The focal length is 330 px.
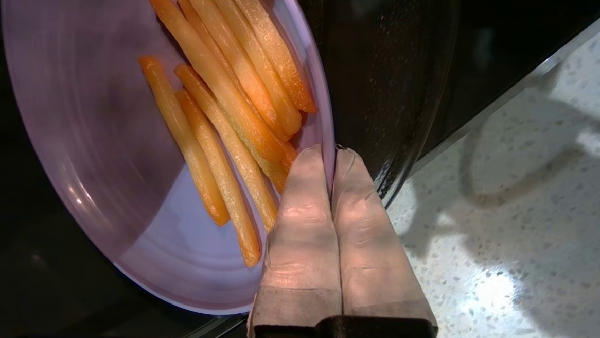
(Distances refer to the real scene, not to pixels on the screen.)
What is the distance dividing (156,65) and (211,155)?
0.210ft

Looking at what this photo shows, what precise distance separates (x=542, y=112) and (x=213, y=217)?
159mm

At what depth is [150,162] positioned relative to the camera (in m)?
0.203

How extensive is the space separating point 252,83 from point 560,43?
0.408 feet

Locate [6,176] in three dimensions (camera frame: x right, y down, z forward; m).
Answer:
(-0.225, 0.006, 0.250)

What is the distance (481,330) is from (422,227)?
0.203 ft

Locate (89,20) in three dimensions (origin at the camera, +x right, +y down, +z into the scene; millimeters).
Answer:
(-112, -79, 176)

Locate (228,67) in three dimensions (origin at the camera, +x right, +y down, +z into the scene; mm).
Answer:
(-32, -45, 148)

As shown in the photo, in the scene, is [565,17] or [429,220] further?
[429,220]

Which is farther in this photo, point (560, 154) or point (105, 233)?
point (105, 233)

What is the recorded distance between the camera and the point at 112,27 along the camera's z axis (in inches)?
7.08

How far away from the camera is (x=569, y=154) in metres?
0.141

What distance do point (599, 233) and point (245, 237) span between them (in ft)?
0.501

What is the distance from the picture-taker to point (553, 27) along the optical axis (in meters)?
0.133

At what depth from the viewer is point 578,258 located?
0.145 m

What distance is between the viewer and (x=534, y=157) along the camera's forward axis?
14.9 cm

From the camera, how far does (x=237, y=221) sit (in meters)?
0.160

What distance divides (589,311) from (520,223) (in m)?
0.045

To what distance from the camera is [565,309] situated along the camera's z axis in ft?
0.497

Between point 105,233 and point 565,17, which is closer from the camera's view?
point 565,17

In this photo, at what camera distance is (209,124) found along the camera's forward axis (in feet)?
0.544
